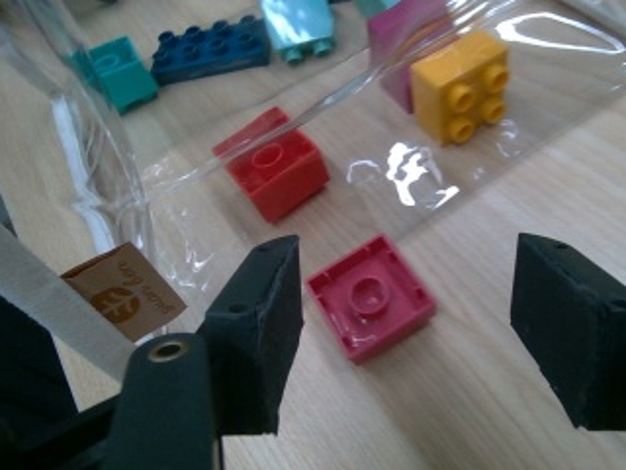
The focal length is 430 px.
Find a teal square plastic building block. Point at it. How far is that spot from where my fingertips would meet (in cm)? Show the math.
Where the fingertips would meet: at (404, 260), depth ≈ 11.2 cm
Teal square plastic building block: at (126, 79), depth ≈ 21.5 cm
Ahead = object depth − fingertip depth = 21.5 − 11.2 = 10.3 cm
Right of the fingertips ≈ -13.3 cm
Down from the fingertips ≈ -8.6 cm
Total distance = √(ahead² + right² + down²) = √(10.3² + (-13.3)² + (-8.6)²) = 18.9 cm
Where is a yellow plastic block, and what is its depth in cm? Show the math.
Position in the image: (462, 75)
Opposite edges: (415, 116), (507, 65)
Apparent size = √((507 − 415)² + (116 − 65)²) = 105 px
Physical size ≈ 4.0 cm
Depth = focal length × physical size ÷ apparent size = 430 × 4.0 ÷ 105 = 16.4 cm
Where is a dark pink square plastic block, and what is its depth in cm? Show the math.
Position in the image: (376, 302)
Opposite edges: (328, 325), (412, 274)
Apparent size = √((412 − 328)² + (325 − 274)²) = 98 px
Physical size ≈ 3.1 cm
Depth = focal length × physical size ÷ apparent size = 430 × 3.1 ÷ 98 = 13.6 cm
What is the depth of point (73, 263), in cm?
18.0
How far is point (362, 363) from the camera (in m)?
0.137
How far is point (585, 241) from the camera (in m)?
0.145
